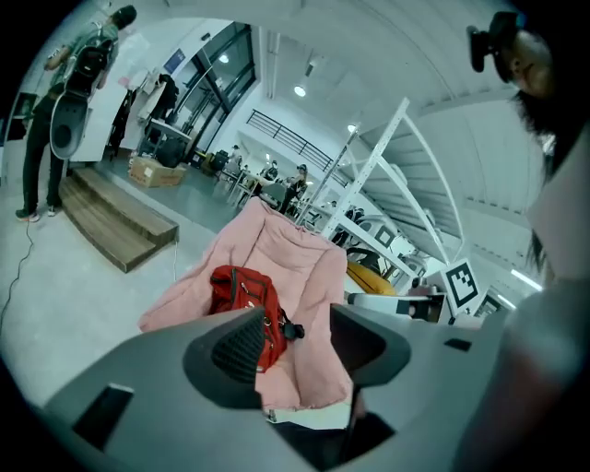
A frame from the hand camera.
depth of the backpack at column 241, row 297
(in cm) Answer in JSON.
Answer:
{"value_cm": 38.8}
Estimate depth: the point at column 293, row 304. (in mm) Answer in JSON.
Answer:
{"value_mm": 641}
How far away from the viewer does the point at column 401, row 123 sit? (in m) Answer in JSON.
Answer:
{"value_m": 0.658}
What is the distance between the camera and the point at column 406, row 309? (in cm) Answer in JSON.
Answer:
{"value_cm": 13.6}
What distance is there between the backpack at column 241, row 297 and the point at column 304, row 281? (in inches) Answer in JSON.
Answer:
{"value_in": 15.0}
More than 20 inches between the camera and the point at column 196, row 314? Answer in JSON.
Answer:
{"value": false}
